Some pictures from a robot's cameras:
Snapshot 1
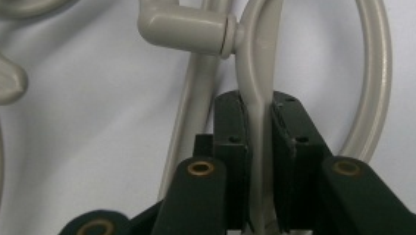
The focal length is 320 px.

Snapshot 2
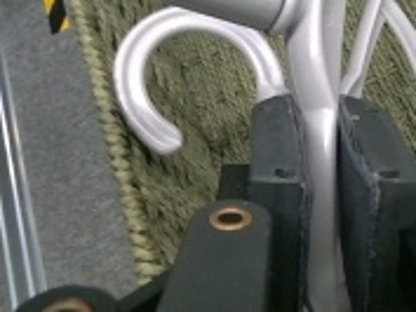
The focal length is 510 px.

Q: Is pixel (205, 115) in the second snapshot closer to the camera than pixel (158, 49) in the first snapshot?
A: no
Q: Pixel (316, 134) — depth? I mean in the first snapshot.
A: roughly 7.6 centimetres
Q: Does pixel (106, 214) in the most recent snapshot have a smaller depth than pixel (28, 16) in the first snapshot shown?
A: no
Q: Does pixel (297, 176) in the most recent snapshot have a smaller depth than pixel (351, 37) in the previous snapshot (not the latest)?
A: yes
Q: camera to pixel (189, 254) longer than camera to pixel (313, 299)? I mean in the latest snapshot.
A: no
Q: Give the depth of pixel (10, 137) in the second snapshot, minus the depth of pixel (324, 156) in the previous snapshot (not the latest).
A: 104.9 centimetres
